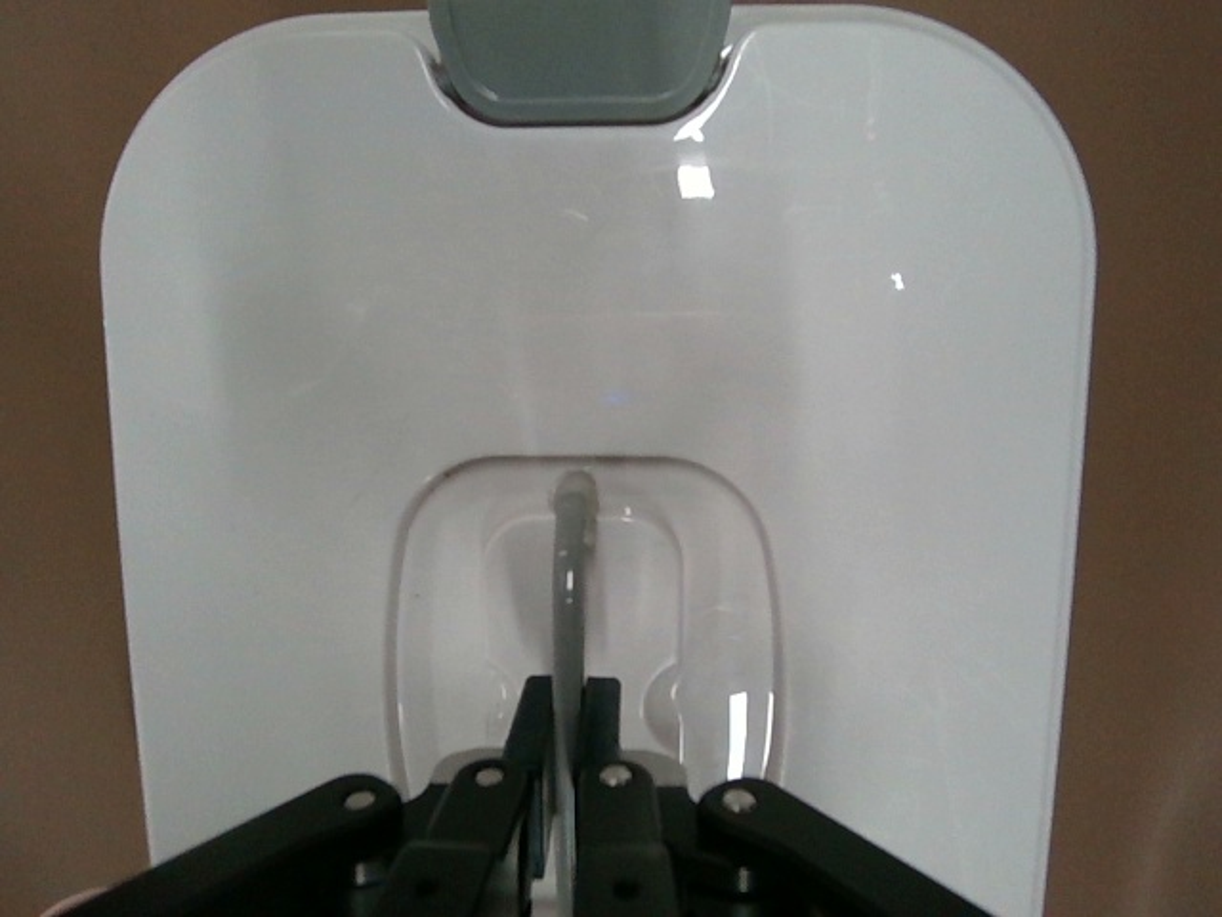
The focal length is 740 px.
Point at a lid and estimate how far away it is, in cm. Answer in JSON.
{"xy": [287, 476], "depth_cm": 17.4}
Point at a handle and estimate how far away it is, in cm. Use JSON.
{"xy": [569, 575], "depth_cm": 16.4}
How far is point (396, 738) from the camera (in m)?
0.18
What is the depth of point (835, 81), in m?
0.15
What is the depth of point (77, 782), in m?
0.45
